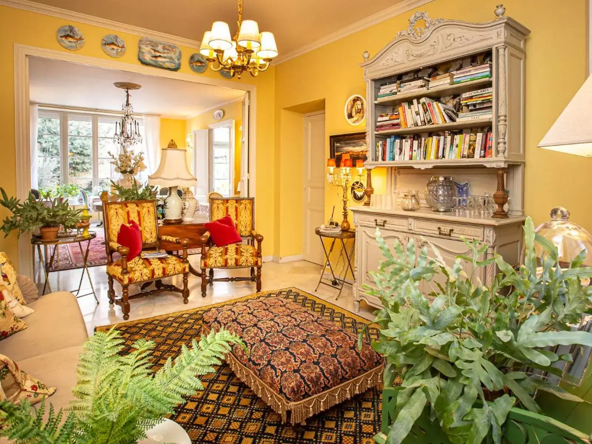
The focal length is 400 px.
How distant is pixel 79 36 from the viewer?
436 centimetres

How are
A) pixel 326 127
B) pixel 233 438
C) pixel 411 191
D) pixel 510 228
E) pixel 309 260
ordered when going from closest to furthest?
pixel 233 438, pixel 510 228, pixel 411 191, pixel 326 127, pixel 309 260

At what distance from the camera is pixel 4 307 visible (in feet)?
6.83

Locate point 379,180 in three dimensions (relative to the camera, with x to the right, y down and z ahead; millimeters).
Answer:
(897, -450, 4227)

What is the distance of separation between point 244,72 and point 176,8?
168 cm

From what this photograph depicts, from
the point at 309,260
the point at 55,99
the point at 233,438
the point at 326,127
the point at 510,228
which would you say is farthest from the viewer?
the point at 55,99

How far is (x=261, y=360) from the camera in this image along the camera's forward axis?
6.80ft

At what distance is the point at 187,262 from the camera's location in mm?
4039

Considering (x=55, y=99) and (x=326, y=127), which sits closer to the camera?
(x=326, y=127)

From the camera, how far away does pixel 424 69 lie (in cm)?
355

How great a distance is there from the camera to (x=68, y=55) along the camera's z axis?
14.2ft

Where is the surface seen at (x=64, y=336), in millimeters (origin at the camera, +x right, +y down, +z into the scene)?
(-1176, 581, 2048)

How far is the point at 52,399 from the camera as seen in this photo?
141cm

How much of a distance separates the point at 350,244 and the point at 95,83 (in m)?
5.59

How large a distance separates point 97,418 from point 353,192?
4.20 meters

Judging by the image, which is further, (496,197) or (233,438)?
(496,197)

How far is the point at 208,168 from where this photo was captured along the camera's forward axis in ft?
29.8

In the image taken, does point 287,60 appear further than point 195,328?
Yes

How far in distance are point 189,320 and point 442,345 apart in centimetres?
308

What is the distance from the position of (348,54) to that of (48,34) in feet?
10.7

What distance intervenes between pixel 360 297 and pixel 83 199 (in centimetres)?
825

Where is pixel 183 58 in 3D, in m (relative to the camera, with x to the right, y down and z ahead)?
(-1.44, -2.10, 5.07)

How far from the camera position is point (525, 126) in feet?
9.97
